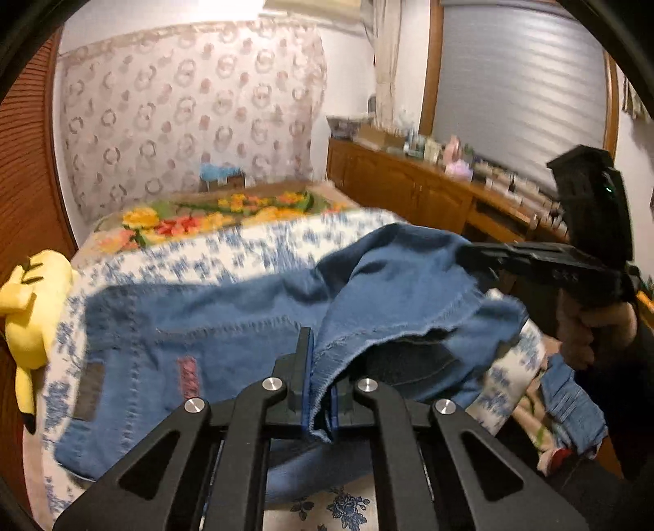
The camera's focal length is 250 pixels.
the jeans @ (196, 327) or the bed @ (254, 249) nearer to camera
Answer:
The jeans
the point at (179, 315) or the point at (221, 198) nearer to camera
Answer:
The point at (179, 315)
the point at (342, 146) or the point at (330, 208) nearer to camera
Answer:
The point at (330, 208)
